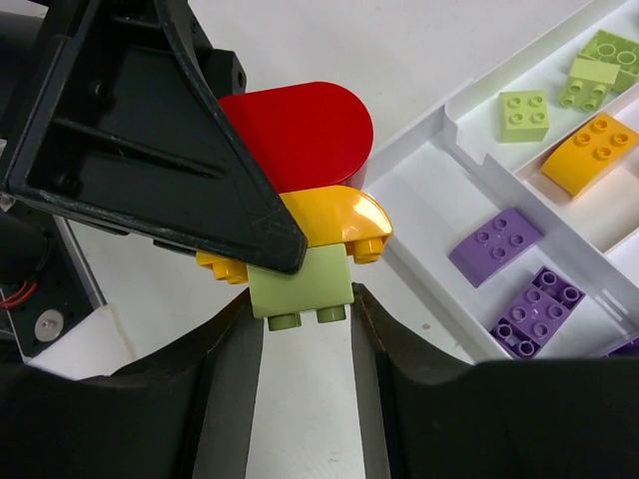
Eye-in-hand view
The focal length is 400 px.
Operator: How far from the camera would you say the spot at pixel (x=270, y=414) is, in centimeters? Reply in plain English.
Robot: The spot at pixel (x=270, y=414) lies at roughly 29.6 centimeters from the camera.
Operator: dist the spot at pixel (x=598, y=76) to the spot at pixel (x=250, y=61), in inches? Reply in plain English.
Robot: The real-world distance between the spot at pixel (x=598, y=76) and the spot at pixel (x=250, y=61) is approximately 12.9 inches.
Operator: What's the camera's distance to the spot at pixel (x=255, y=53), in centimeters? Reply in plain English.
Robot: The z-distance from the camera to the spot at pixel (x=255, y=53) is 43.5 centimeters.
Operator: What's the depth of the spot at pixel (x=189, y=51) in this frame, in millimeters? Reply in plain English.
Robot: Along the camera's viewing axis, the spot at pixel (x=189, y=51) is 122 millimeters out.
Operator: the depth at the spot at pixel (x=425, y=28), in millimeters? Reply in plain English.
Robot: Along the camera's viewing axis, the spot at pixel (x=425, y=28) is 396 millimeters out.
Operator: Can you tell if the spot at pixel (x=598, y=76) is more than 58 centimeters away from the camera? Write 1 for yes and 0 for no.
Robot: 0
